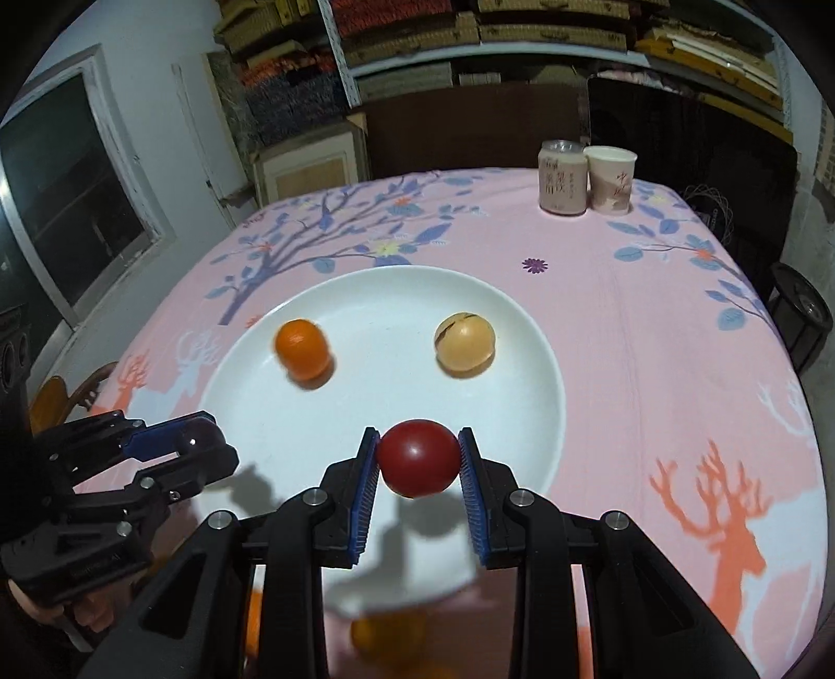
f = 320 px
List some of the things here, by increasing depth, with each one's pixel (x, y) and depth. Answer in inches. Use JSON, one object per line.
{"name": "beige round nut", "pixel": [464, 341], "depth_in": 8.0}
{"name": "yellow fruit", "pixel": [301, 347], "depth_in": 8.5}
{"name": "white plate", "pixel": [379, 325], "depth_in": 10.5}
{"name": "white paper cup", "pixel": [611, 169], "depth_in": 11.4}
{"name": "wooden picture frame", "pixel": [334, 155], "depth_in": 44.7}

